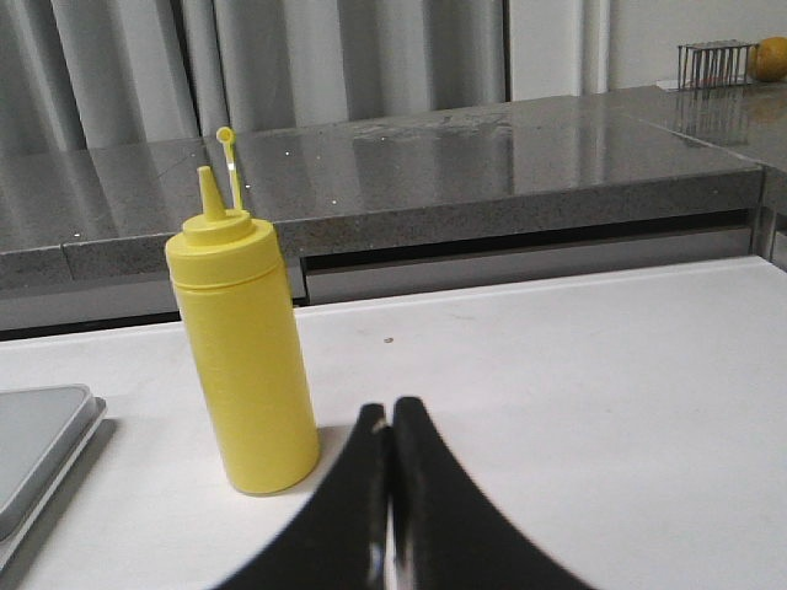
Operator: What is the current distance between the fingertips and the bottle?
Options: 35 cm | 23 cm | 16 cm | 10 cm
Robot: 23 cm
